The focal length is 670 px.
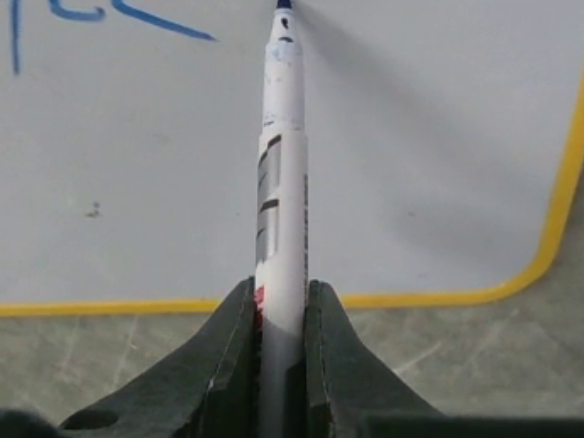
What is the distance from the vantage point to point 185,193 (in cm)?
18.9

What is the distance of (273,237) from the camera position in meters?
0.123

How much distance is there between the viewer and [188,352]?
0.348 feet

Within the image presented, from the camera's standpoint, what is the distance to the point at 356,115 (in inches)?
6.56

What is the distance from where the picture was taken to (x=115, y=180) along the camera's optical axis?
187 millimetres

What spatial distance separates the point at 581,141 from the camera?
0.169 meters

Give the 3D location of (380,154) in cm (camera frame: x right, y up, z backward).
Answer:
(2.3, 1.7, -17.6)

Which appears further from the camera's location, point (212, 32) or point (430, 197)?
point (430, 197)

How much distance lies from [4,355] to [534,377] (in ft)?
0.692

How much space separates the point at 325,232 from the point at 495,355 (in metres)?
0.079

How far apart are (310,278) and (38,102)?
96 millimetres

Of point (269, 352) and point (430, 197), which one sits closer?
point (269, 352)

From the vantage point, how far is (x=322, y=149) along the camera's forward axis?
0.575 ft

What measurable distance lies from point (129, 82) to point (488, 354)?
14.8cm

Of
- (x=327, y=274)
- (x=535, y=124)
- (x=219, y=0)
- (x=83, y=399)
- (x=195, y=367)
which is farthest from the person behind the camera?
(x=83, y=399)

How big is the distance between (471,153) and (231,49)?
6.8 cm

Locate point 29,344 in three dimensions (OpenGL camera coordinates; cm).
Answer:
(-10.8, -5.2, -27.6)

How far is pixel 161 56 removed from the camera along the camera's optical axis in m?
0.157

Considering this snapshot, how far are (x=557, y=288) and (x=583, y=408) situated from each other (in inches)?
1.70

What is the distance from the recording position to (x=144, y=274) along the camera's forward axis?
21.7cm

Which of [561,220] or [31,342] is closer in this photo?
[561,220]

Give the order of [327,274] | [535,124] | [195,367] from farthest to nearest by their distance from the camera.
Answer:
[327,274]
[535,124]
[195,367]

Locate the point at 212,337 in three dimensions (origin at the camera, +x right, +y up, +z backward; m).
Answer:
(-0.014, -0.020, -0.114)
